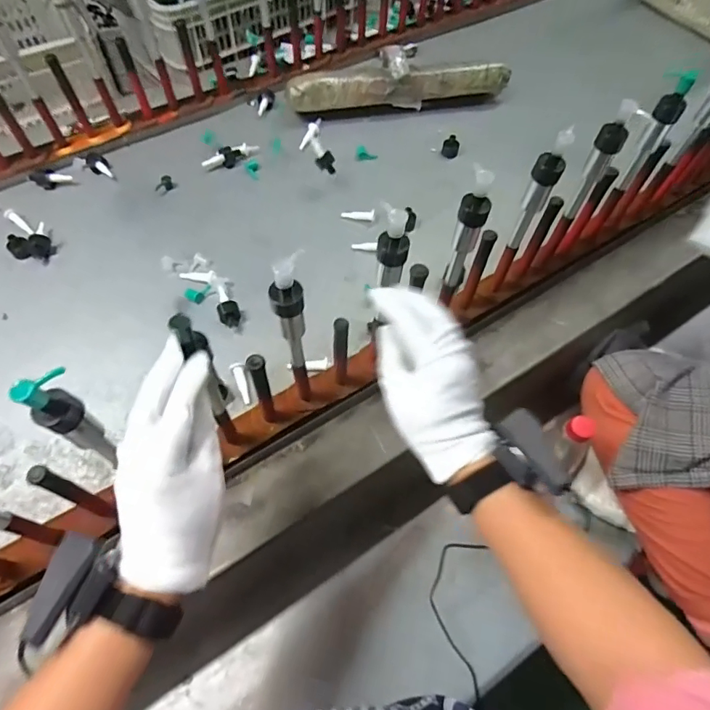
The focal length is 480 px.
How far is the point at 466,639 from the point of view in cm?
64.2

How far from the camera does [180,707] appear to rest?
0.604m

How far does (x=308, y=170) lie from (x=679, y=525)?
784 mm

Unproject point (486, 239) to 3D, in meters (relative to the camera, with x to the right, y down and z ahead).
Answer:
(0.156, -0.136, 0.572)

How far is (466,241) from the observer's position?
20.52 inches

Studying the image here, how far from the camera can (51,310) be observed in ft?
2.278

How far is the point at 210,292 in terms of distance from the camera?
27.80 inches

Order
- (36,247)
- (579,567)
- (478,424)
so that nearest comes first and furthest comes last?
(579,567) → (478,424) → (36,247)

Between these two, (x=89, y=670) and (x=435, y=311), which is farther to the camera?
(x=435, y=311)

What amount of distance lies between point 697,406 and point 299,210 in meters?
0.649

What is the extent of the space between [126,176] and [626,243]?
2.713ft

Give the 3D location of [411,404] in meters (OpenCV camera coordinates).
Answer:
(0.049, 0.043, 0.415)

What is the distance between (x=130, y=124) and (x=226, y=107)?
0.170 meters

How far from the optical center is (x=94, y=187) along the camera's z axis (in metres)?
0.801

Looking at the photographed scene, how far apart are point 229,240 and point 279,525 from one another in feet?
1.534

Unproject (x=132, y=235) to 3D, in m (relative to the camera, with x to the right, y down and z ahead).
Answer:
(-0.355, -0.191, 0.773)

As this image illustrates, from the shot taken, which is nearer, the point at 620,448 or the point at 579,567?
the point at 579,567

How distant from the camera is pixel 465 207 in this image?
1.602 ft

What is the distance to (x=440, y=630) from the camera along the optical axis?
0.638 m

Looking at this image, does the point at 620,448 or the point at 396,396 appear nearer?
the point at 396,396

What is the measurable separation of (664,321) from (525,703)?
0.665m

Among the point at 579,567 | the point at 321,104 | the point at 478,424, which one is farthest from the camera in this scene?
the point at 321,104

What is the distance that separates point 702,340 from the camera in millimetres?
869
